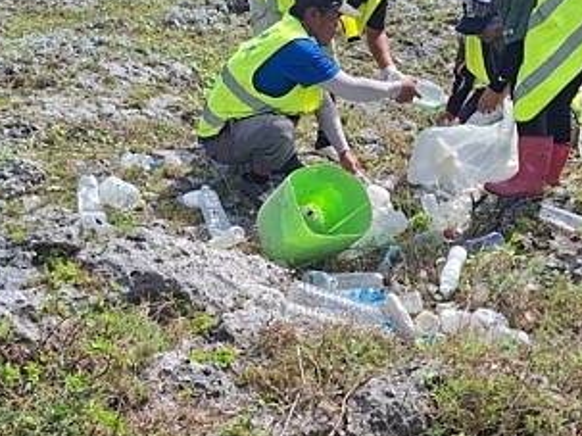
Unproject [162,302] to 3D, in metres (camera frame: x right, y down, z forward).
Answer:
(-0.53, 0.35, 3.48)

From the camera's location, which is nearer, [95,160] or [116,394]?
[116,394]

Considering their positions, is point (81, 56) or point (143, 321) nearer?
point (143, 321)

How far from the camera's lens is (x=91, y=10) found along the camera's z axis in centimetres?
952

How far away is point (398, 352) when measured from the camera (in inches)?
120

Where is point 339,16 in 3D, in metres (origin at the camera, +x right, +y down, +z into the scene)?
(0.26, -1.07, 4.50)

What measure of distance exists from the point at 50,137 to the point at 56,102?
2.16 ft

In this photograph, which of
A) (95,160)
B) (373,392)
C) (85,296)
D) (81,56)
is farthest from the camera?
(81,56)

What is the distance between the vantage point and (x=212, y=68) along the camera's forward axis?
24.4 ft

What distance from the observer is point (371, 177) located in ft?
17.2

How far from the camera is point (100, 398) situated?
113 inches

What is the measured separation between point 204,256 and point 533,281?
152 cm

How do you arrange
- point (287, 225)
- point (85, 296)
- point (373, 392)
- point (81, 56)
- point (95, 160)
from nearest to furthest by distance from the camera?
point (373, 392) < point (85, 296) < point (287, 225) < point (95, 160) < point (81, 56)

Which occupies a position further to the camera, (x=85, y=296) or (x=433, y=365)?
(x=85, y=296)

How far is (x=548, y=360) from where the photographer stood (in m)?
2.90

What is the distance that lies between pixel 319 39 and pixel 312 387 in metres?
2.28

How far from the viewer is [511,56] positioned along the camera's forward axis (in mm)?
4330

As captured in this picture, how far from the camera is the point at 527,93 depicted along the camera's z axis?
168 inches

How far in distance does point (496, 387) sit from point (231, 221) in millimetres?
2246

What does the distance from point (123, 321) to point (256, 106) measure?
1844 mm

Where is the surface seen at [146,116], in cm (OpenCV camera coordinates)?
(-104, -74, 623)

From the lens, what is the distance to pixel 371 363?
298 cm

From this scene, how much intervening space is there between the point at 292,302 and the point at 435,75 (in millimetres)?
4234
